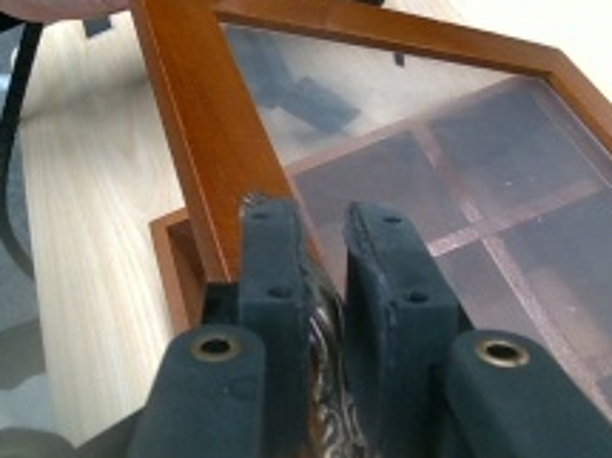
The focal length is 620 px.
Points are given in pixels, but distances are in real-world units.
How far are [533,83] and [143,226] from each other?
217mm

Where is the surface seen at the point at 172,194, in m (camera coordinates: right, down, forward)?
(-0.078, -0.020, 0.355)

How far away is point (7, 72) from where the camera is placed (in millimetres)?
1564

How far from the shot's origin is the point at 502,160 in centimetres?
25.4

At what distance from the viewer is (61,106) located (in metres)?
0.415

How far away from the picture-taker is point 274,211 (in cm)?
10.9

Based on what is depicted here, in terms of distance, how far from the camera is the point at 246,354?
7.0 centimetres

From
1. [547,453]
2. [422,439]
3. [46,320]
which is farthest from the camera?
[46,320]

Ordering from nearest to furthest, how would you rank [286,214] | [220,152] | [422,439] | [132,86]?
[422,439] → [286,214] → [220,152] → [132,86]

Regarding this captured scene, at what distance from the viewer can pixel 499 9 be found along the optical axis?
15.14 inches

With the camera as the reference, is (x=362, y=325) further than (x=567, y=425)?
Yes

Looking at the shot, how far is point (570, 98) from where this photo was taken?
0.298m

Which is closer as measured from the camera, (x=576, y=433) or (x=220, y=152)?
(x=576, y=433)

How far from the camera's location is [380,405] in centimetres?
8.3

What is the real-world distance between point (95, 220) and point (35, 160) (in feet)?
0.248

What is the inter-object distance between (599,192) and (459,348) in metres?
0.216

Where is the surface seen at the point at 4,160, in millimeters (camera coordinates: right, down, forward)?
(-213, -48, 422)

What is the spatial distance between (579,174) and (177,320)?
0.177m

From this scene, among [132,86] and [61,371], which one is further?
[132,86]

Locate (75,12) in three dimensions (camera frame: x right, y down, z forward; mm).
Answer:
(-125, -117, 323)

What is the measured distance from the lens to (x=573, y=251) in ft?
0.763

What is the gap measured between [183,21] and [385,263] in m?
0.158

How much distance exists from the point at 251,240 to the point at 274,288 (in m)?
0.014
